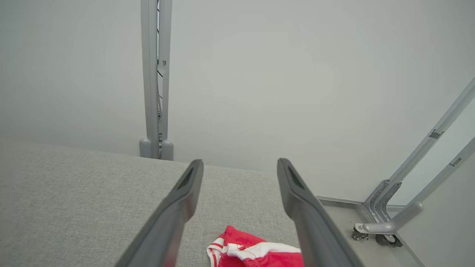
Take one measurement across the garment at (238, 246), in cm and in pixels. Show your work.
Actual size ≈ 10.5 cm
Edges: (208, 246), (291, 246)
Size in pixels = 291 − 208 = 83 px
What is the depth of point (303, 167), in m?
0.70
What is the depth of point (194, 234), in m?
0.25
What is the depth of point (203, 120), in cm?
59.7
